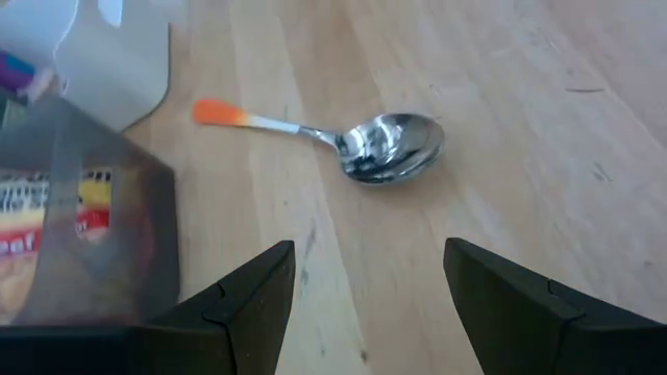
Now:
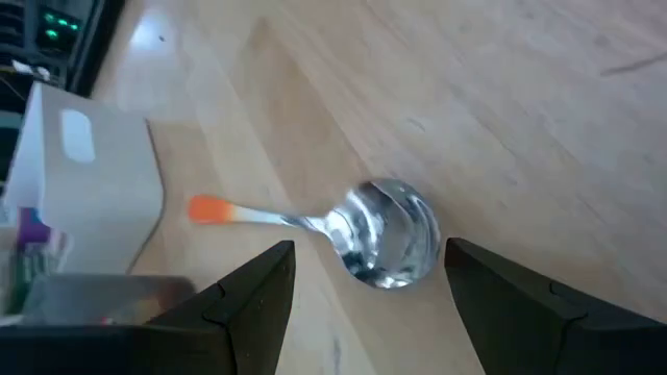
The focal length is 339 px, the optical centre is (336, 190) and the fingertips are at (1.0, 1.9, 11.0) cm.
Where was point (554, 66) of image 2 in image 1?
[540, 77]
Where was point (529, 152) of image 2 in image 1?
[510, 123]
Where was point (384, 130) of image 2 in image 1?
[407, 86]
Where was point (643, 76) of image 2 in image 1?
[591, 100]
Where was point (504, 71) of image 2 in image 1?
[508, 71]
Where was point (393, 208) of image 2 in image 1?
[413, 123]
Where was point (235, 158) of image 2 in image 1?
[261, 76]
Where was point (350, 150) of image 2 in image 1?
[375, 93]
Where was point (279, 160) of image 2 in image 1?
[305, 87]
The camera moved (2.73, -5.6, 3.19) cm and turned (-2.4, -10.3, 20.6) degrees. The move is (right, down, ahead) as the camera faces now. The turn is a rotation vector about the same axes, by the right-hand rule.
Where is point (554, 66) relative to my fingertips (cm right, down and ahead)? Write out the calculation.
Same point in image 1: (540, 77)
Lens distortion: small
With the camera's turn undone = (540, 77) rotated by (2.4, 10.3, -20.6) degrees = (571, -41)
Disparity in y = -41 - 66 = -107 px
Pixels from centre = -41 - 190 = -231 px
Depth = (focal length * move down - pixels from centre * move ahead) / disparity = (339 * (-5.6) - (-231) * 3.19) / (-107) = (-1898.4 - (-736.89)) / (-107) = -1161.51 / (-107) = 10.9 cm
Right of the camera ~ 7.2 cm
Down from the camera ~ -4.0 cm
Offset = (right, down, depth) - fingertips = (7.2, -4.0, 10.9) - (1.0, 1.9, 11.0) = (6.2, -5.9, -0.1) cm
Between the fingers? no
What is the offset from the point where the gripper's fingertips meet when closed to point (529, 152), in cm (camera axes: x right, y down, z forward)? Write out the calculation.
Same point in image 1: (510, 123)
Lens distortion: small
With the camera's turn undone = (510, 123) rotated by (2.4, 10.3, -20.6) degrees = (554, 24)
Disparity in y = 24 - 152 = -128 px
Pixels from centre = 24 - 190 = -166 px
Depth = (focal length * move down - pixels from centre * move ahead) / disparity = (339 * (-5.6) - (-166) * 3.19) / (-128) = (-1898.4 - (-529.54)) / (-128) = -1368.86 / (-128) = 10.7 cm
Right of the camera = (x - centre x) * depth / focal length = (529 - 336) * 10.7 / 339 = 6.1 cm
Down from the camera = (y - centre y) * depth / focal length = (152 - 190) * 10.7 / 339 = -1.2 cm
Offset = (right, down, depth) - fingertips = (6.1, -1.2, 10.7) - (1.0, 1.9, 11.0) = (5.1, -3.1, -0.3) cm
Between the fingers? no
